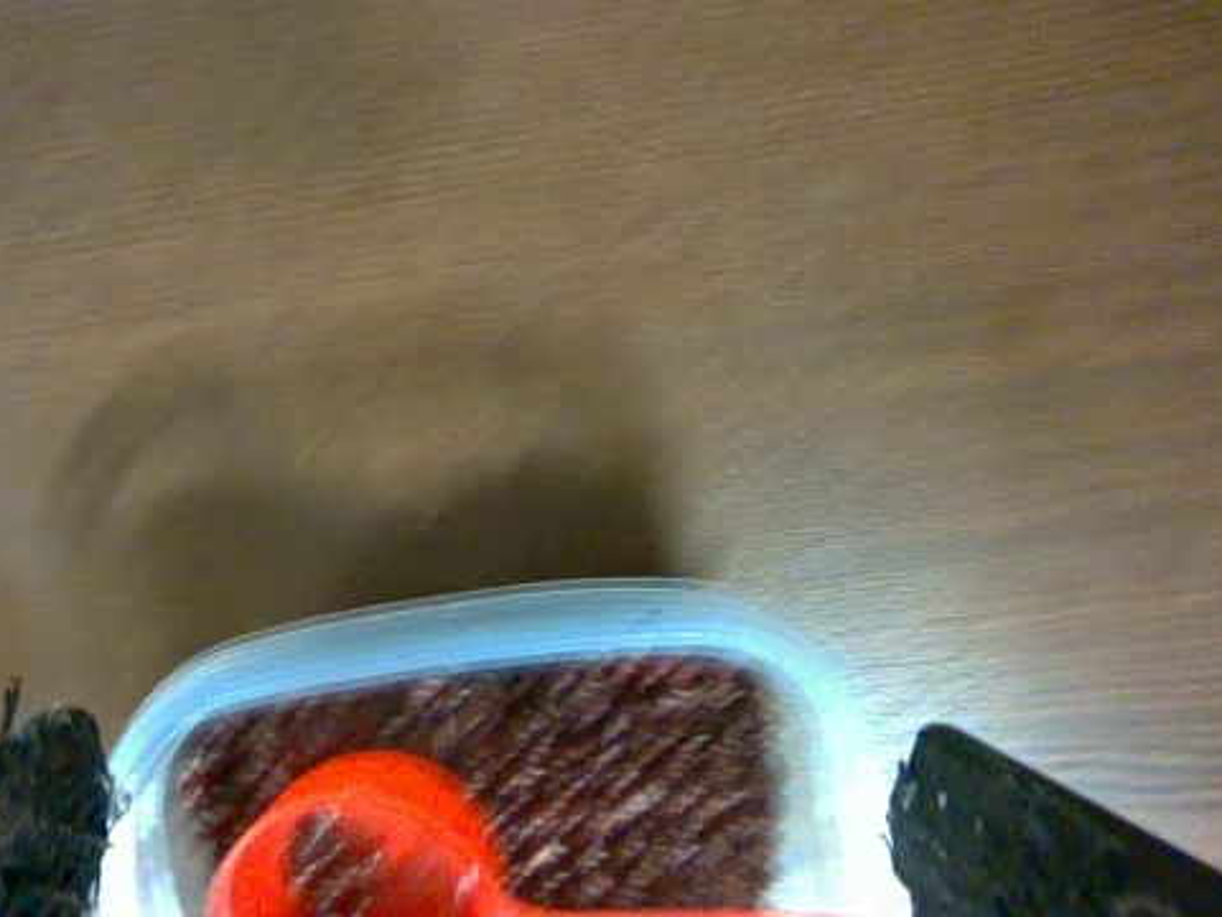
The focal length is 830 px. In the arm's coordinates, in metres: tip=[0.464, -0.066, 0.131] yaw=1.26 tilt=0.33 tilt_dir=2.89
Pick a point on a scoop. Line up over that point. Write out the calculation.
Scoop: pixel (393, 798)
Going straight down, the gripper lands at: (520, 600)
Error right in the image ≈ -0.026 m
Error up in the image ≈ -0.043 m
Image right, in the arm's axes = (cos(yaw), sin(yaw)) = (cos(1.26), sin(1.26)) = (0.306, 0.952)
Image up, in the arm's axes = (-sin(yaw), cos(yaw)) = (-0.952, 0.306)
Move = error right × image right + error up × image up = -0.026 × (0.306, 0.952) + (-0.043) × (-0.952, 0.306) = (0.033, -0.038) m
New position = tip + move = (0.464, -0.066) + (0.033, -0.038) = (0.497, -0.104) m
Length of the move = √(0.033² + (-0.038)²) = 0.050 m
Lined up before moving (within 0.02 m)? 0.050 ≥ 0.02, so no
